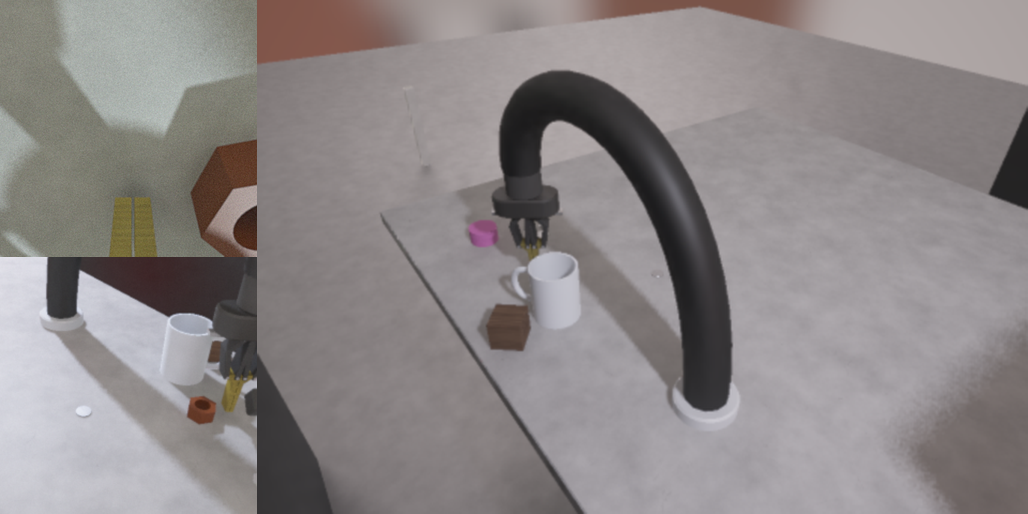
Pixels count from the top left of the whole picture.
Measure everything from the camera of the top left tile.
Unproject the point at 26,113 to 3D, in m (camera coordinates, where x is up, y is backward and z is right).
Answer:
(0.005, -0.101, -0.032)

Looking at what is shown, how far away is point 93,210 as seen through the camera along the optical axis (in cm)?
12.5

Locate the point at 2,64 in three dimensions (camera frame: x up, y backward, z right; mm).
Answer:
(18, -92, -36)

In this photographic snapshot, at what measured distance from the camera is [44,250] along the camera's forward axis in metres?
0.139

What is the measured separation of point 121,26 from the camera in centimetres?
8.7

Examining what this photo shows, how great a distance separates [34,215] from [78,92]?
0.058 m

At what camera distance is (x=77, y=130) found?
4.13 inches

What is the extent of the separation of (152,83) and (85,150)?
33 mm

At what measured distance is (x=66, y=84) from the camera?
0.314ft

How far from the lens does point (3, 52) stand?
9.0 cm

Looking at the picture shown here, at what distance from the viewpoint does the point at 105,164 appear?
0.113 meters

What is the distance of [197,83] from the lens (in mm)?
96

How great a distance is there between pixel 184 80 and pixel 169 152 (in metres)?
0.027

